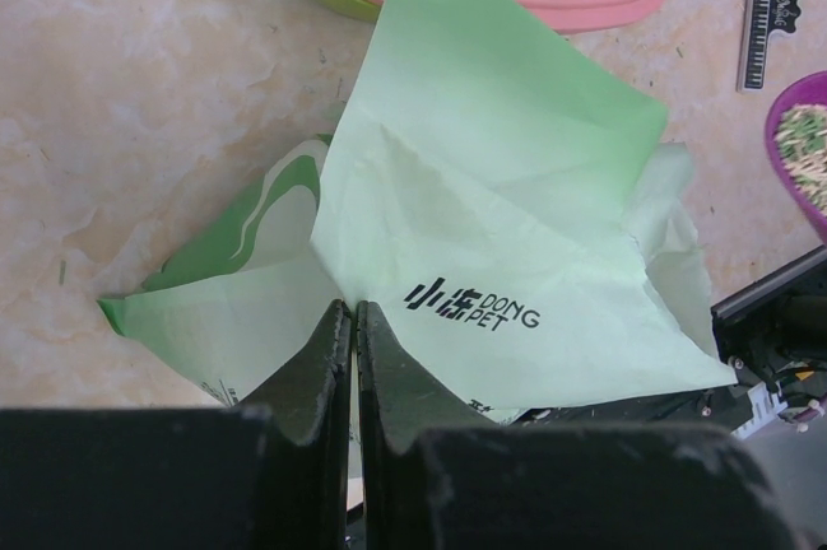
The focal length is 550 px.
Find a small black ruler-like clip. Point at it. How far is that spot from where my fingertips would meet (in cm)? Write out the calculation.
Where the fingertips would meet: pixel (355, 316), depth: about 14.9 cm
Small black ruler-like clip: pixel (772, 12), depth: about 50.7 cm
Forward = object depth - fingertip depth = 50.7 - 14.9 = 35.8 cm
Right of the fingertips: about 38.9 cm
Down from the fingertips: about -23.6 cm
Total distance = sqrt(forward^2 + right^2 + down^2) = sqrt(35.8^2 + 38.9^2 + (-23.6)^2) = 57.9 cm
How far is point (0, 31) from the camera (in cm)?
31.9
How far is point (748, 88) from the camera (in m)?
0.510
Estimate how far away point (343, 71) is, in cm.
38.7
